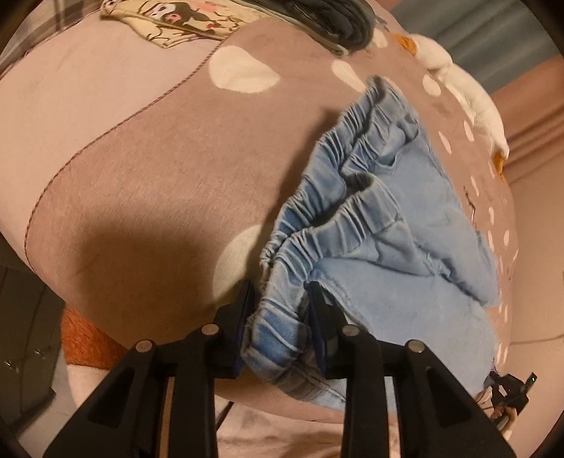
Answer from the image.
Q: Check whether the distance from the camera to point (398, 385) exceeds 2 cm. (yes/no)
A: Yes.
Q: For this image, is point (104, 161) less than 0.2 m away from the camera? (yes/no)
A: Yes.
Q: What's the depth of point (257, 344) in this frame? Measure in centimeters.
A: 8 cm.
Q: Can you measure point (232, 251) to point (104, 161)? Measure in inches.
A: 4 in.
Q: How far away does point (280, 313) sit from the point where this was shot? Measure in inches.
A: 4 in.
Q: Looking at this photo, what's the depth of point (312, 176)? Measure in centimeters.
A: 13 cm.
